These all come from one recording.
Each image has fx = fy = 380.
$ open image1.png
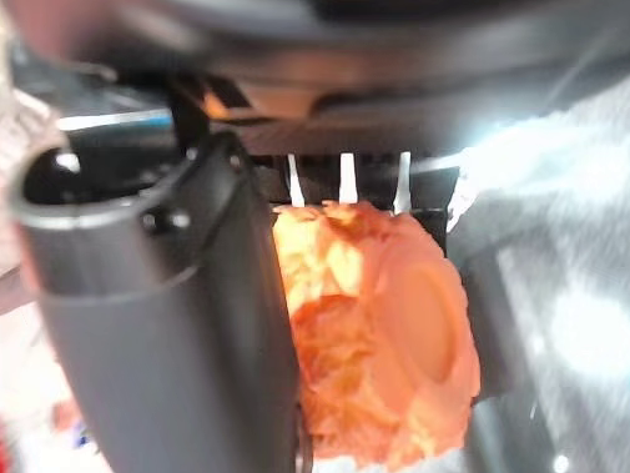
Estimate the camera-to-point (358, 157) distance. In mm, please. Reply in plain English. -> About 113 millimetres.
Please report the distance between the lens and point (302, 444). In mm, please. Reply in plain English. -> Roughly 71 millimetres from the viewpoint.
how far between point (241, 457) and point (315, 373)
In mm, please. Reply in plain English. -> Somewhere around 29 millimetres.
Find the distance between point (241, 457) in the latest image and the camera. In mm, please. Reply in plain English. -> That's 53 millimetres.
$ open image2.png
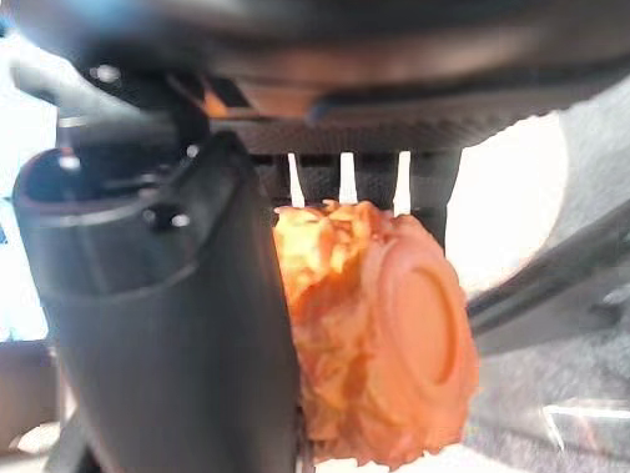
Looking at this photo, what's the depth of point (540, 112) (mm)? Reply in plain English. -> Maybe 57 millimetres.
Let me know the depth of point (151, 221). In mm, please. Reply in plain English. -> I'd estimate 42 millimetres.
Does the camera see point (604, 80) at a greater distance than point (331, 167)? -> no
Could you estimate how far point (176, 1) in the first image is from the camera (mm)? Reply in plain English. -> Close to 41 millimetres.
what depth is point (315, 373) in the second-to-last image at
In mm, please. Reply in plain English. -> 80 millimetres from the camera.
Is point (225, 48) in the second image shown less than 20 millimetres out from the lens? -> no
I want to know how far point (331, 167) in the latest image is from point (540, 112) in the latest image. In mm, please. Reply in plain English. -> I'd say 65 millimetres.
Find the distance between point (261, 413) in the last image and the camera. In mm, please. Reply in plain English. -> It's roughly 57 millimetres from the lens.
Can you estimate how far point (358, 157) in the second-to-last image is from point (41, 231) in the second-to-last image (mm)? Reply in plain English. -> Just about 85 millimetres.
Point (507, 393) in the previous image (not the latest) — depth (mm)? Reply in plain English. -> Approximately 168 millimetres.
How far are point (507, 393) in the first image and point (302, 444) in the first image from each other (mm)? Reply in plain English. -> Around 139 millimetres, point to point.
